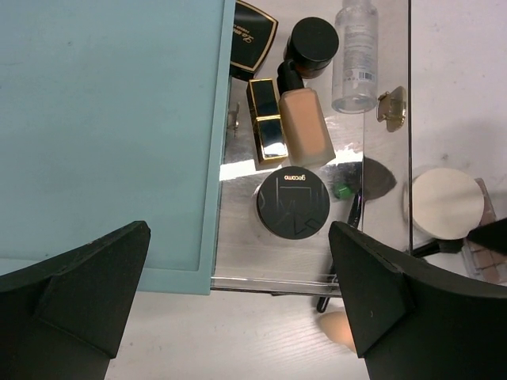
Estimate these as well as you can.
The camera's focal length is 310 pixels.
### If a person has spotted the beige bottle at (303, 119), is looking rightward in the picture the right advice for finding the small gold clip at (390, 107)?
a) yes b) no
a

### After spinning the image a half circle, would the small gold clip at (390, 107) lie right or left of centre?
a) right b) left
b

